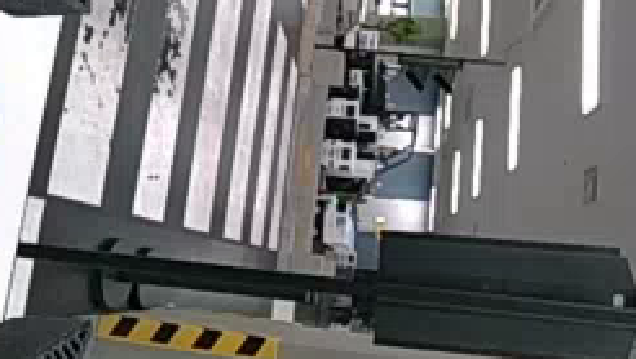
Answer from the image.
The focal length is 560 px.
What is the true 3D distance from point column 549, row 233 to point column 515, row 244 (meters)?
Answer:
3.843 meters
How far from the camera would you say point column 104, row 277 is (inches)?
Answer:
94.2 inches
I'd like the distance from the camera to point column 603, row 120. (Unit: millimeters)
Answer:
4197 millimeters
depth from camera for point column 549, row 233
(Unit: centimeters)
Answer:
522.9 centimeters
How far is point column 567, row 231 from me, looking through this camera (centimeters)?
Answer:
472.8 centimeters
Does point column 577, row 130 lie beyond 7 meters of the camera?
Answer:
no
